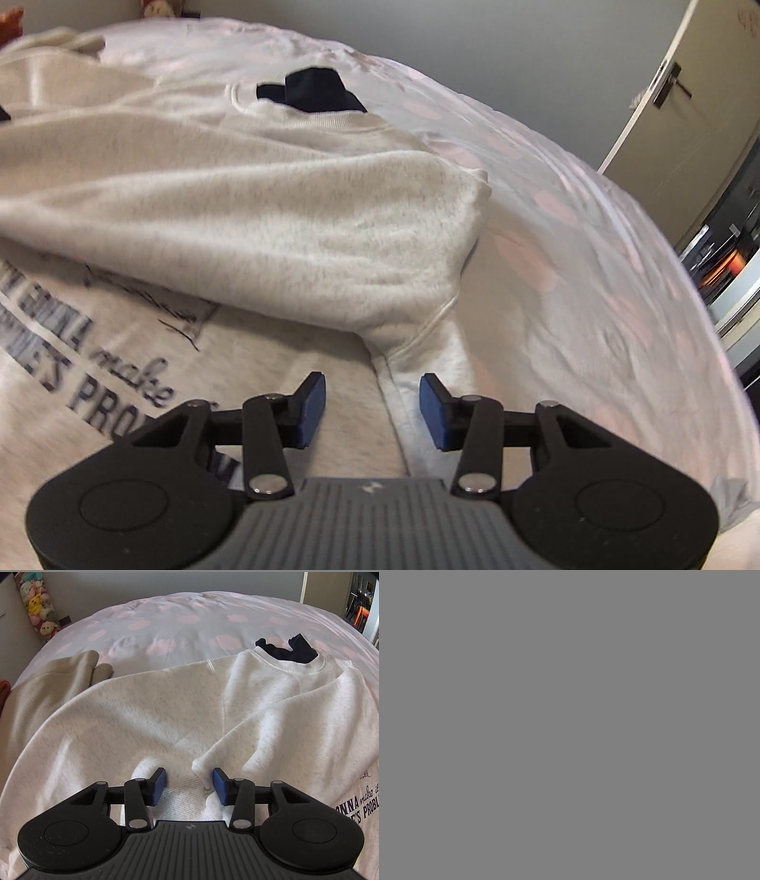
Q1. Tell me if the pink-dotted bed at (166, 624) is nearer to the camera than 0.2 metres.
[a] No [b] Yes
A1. [a] No

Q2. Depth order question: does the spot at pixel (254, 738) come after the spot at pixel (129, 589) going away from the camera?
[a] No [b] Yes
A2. [a] No

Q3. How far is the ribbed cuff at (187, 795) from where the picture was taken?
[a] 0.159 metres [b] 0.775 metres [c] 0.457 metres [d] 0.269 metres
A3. [a] 0.159 metres

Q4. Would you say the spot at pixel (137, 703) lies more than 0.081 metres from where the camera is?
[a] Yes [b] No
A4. [a] Yes

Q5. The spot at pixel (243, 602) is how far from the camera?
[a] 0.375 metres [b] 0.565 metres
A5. [b] 0.565 metres

